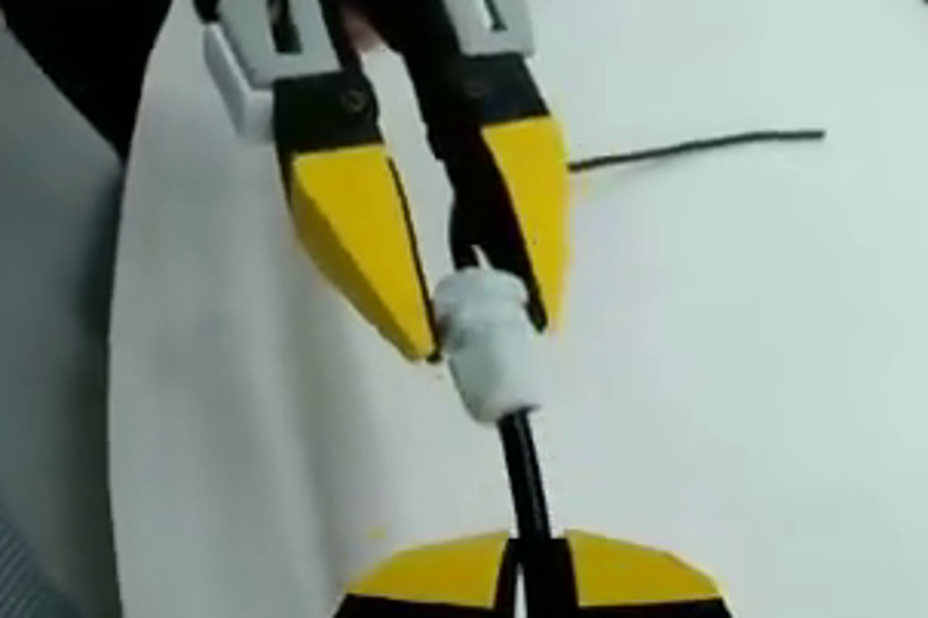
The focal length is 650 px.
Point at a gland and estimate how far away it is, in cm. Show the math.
Pixel: (494, 331)
Edges: (466, 267), (508, 414)
Span in the image = √((508 - 466)² + (414 - 267)²) = 153 px
Physical span ≈ 3.2 cm
Distance from the camera = focal length · physical span / span in the image = 650 · 3.2 / 153 = 13.6 cm
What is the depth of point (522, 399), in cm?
12.4
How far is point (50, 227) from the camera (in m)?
0.263
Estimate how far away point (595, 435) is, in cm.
25.8
